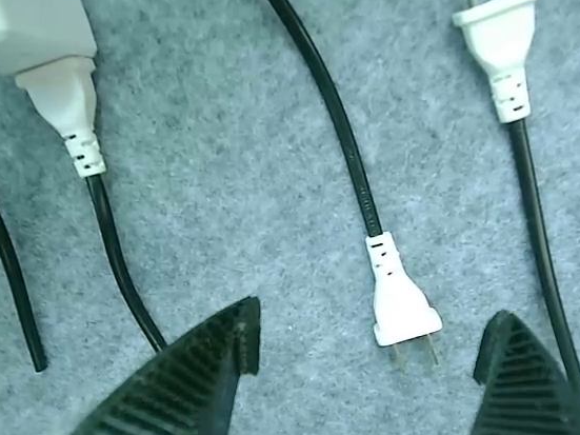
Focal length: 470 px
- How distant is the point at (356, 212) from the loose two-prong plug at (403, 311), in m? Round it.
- 0.04 m
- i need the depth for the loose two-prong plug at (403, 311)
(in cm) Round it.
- 17 cm
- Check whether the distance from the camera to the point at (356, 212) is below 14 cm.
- Nope
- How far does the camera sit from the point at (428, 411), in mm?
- 191 mm
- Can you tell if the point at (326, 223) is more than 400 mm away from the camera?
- Nope
